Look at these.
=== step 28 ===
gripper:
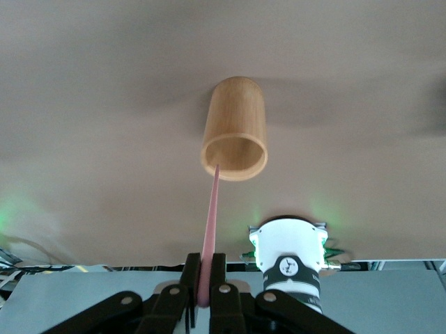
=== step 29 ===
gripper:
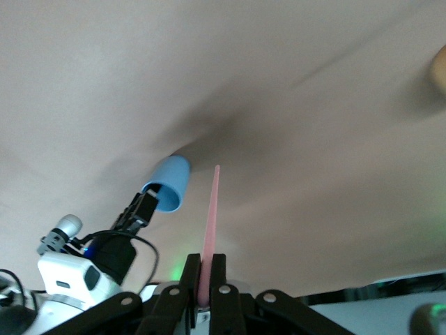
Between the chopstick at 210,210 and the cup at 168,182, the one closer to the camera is the chopstick.
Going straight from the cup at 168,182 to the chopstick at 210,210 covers 0.29 meters.
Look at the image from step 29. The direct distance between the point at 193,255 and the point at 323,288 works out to 0.86 meters.
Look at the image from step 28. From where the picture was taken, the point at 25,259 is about 0.99 meters away.
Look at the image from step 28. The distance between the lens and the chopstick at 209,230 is 0.18 meters.
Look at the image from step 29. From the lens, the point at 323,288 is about 0.87 meters away.
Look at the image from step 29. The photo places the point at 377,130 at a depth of 0.47 meters.
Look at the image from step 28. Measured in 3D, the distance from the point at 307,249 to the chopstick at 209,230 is 0.46 meters.
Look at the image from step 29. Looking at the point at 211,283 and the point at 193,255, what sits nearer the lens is the point at 211,283.
